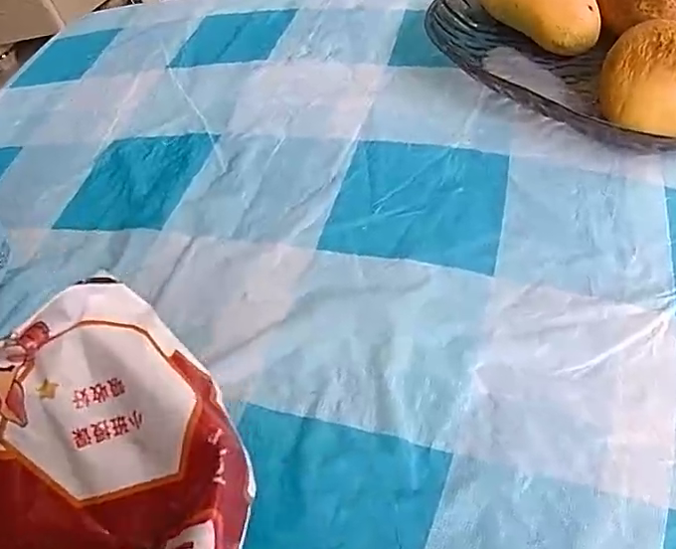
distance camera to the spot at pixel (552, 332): 15.6 cm.
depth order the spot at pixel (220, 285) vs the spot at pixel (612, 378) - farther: The spot at pixel (220, 285).
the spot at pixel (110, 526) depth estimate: 9.9 cm.
